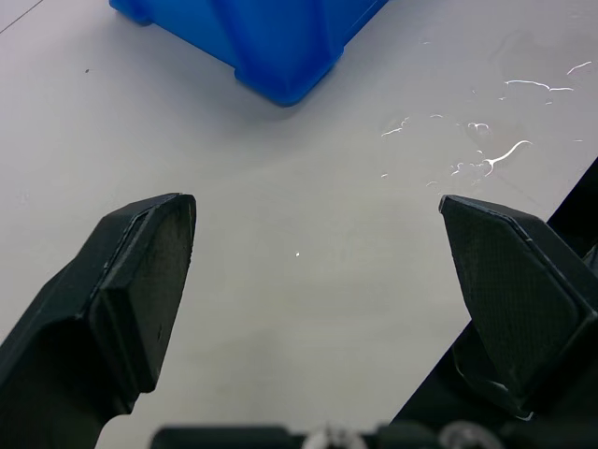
In the actual world, the point at 363,279 is how far from the point at 466,122?
1) 0.064 metres 2) 0.091 metres 3) 0.032 metres 4) 0.045 metres

2

In the actual world, the point at 296,333 is how far from the point at 150,282?
1) 0.149 metres 2) 0.080 metres

2

In the actual world, the point at 151,336 is how far from the point at 291,154?
1) 0.126 metres 2) 0.572 metres 3) 0.269 metres

1

Estimate the distance from the camera to the point at 466,122.
1) 0.170 metres 2) 0.313 metres

1

